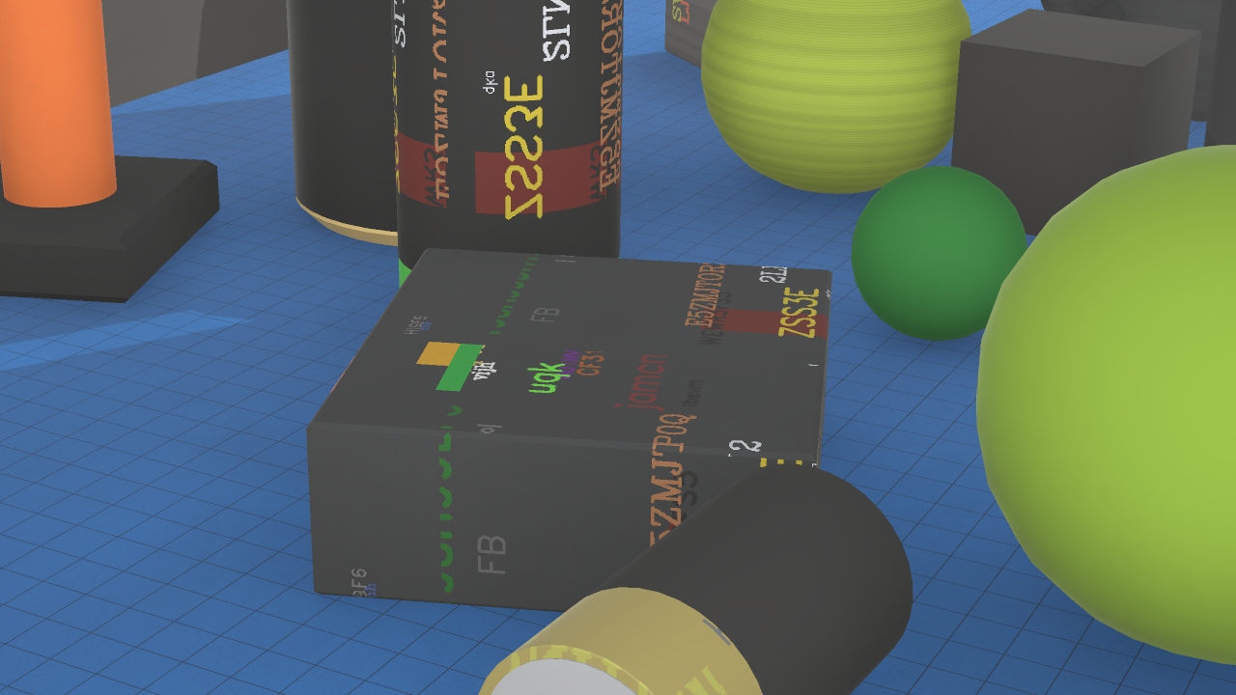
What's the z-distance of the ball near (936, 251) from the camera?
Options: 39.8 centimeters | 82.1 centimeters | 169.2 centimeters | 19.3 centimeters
39.8 centimeters
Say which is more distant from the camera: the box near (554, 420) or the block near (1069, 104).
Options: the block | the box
the block
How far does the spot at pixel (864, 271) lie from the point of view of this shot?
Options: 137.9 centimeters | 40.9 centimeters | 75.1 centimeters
40.9 centimeters
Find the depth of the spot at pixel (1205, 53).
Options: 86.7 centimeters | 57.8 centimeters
57.8 centimeters
